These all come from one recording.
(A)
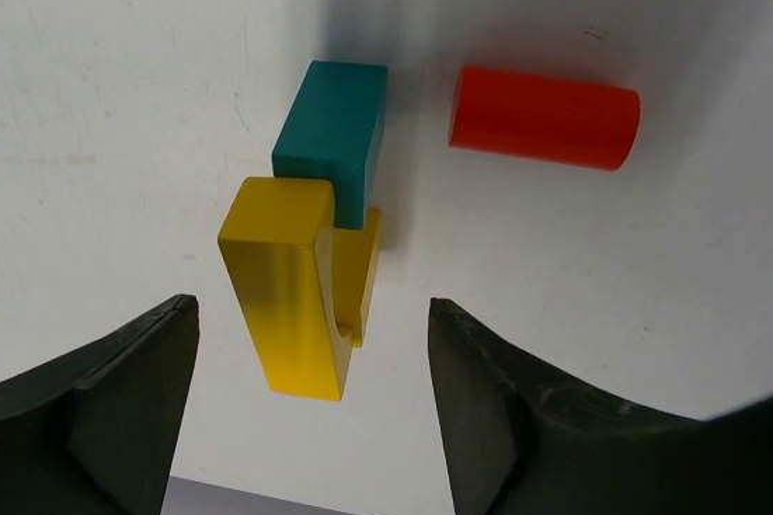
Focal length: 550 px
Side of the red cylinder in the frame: right.
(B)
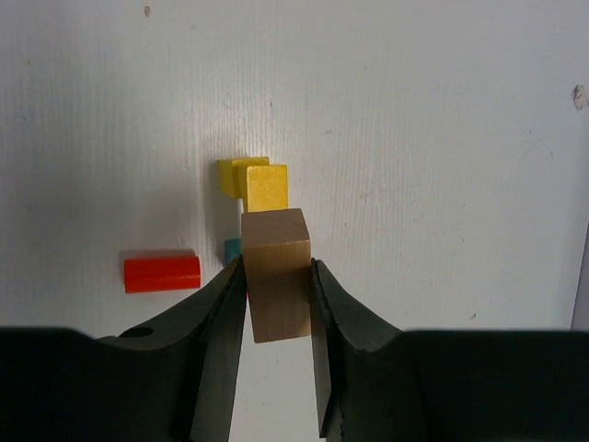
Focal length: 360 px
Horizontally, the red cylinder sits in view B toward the left.
